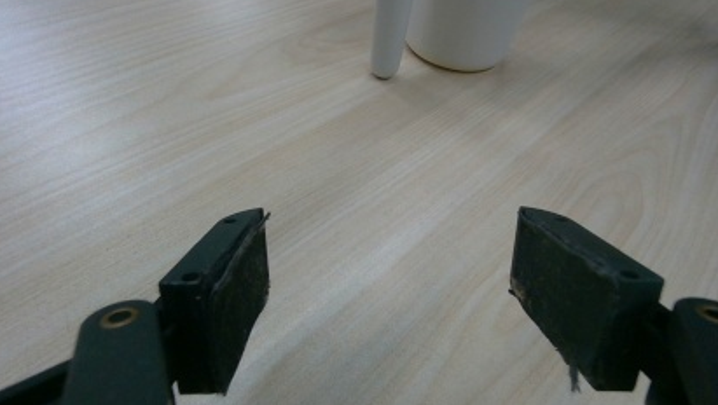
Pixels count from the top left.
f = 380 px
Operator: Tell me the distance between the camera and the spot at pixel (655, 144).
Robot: about 0.215 m
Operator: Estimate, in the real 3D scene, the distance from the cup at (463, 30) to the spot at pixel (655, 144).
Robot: about 0.128 m
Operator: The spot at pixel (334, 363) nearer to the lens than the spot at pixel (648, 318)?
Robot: no
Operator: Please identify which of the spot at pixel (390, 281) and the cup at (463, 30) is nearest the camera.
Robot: the spot at pixel (390, 281)
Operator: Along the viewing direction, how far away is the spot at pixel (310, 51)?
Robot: about 0.240 m
